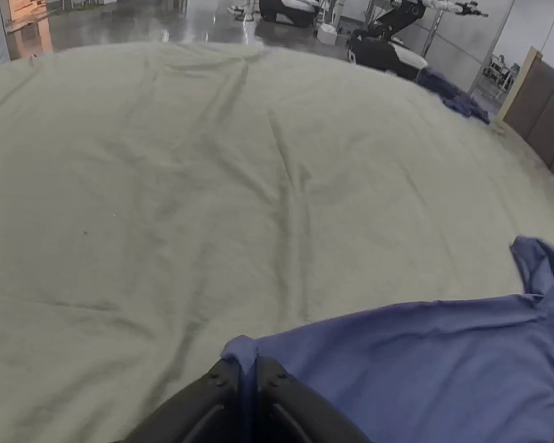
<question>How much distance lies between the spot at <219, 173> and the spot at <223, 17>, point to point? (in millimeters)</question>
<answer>3970 millimeters</answer>
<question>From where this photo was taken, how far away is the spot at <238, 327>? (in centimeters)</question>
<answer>20.4 centimeters</answer>
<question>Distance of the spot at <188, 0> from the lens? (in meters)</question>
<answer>3.998 meters</answer>
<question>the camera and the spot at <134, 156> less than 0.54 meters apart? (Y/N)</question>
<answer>Y</answer>
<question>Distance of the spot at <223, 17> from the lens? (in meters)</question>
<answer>3.155 meters</answer>
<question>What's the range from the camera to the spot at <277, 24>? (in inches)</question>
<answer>127.7 inches</answer>
